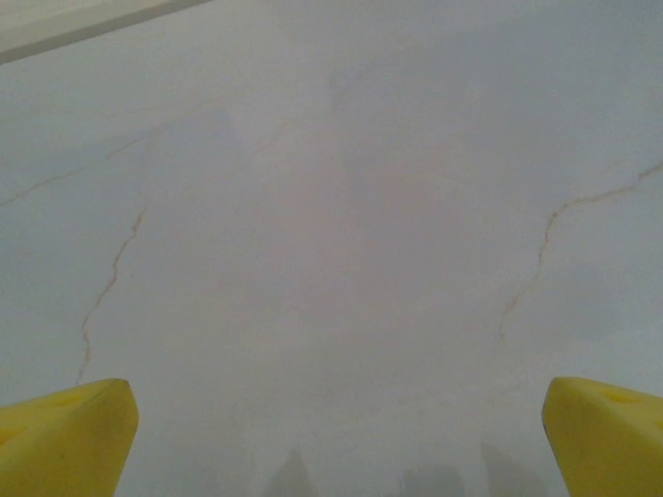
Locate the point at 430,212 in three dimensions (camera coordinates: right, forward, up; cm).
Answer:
(4.6, 19.1, 1.6)

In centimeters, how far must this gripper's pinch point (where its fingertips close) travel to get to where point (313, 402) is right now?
6.7

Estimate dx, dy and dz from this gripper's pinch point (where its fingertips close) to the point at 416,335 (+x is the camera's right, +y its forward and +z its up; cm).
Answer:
(3.2, 6.9, 0.0)

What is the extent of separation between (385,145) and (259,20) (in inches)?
6.90

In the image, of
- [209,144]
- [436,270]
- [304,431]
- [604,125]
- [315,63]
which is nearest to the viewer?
[304,431]

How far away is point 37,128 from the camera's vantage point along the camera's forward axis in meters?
0.289

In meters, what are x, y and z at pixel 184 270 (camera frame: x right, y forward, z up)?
(-0.072, 0.199, -0.011)

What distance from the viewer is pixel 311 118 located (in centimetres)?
24.1

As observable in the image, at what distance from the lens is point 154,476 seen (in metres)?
0.152

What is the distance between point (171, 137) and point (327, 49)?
0.392 feet

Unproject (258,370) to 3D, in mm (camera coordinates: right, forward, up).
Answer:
(-30, 166, -50)

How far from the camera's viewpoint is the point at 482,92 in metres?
0.227

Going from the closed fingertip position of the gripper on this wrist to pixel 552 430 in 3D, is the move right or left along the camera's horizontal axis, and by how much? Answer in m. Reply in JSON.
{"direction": "right", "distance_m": 0.048}

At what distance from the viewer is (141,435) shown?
0.527 feet

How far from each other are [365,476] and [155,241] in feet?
0.496

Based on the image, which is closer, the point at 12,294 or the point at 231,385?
the point at 231,385

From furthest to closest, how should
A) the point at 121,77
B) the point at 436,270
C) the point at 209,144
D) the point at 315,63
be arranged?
the point at 121,77 > the point at 315,63 > the point at 209,144 > the point at 436,270

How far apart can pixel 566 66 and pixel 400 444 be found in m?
0.217

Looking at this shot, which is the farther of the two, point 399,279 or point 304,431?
point 399,279

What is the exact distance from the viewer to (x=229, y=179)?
0.744 feet

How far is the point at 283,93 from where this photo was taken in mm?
259

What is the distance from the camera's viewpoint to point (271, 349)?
6.70 inches

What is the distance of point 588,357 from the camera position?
5.76 inches

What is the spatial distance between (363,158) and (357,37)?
113 millimetres

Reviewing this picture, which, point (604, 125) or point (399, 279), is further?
point (604, 125)

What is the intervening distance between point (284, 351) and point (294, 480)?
0.156 feet

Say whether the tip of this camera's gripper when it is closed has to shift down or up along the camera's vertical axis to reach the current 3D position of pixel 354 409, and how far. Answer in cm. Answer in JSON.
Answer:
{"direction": "down", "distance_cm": 2.5}
